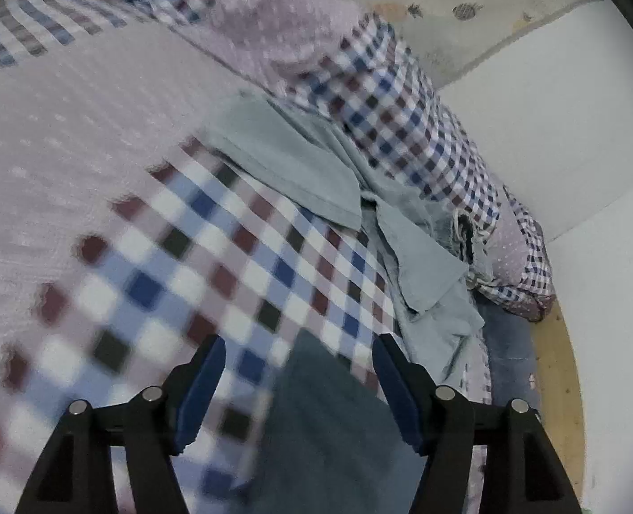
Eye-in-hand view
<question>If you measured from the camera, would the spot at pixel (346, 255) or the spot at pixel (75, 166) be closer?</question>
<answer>spot at pixel (75, 166)</answer>
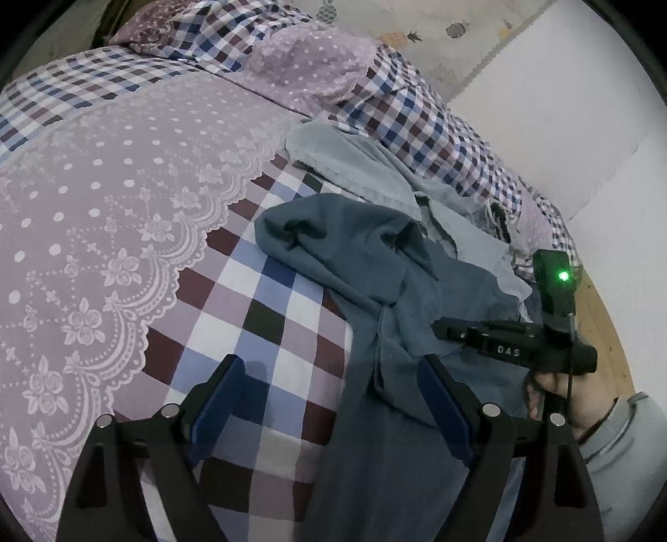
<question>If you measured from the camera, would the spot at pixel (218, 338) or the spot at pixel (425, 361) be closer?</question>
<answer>spot at pixel (425, 361)</answer>
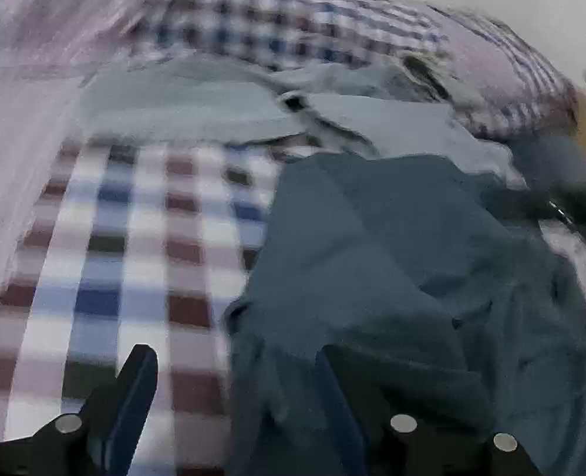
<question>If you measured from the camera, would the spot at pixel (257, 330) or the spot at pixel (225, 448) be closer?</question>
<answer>spot at pixel (225, 448)</answer>
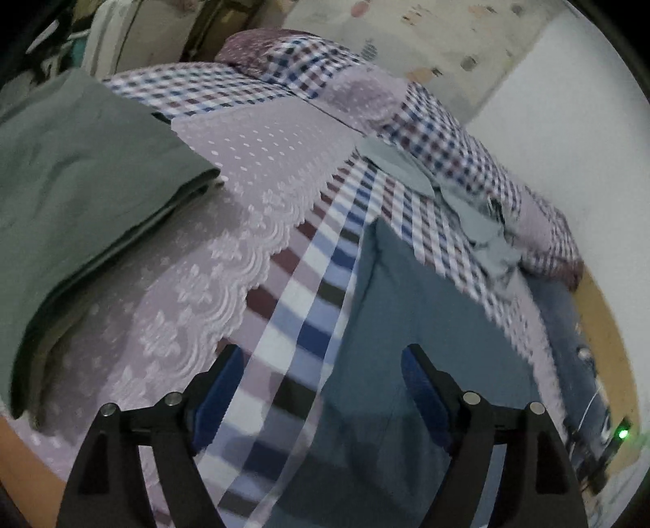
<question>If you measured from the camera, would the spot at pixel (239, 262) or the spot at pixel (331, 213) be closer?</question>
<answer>spot at pixel (239, 262)</answer>
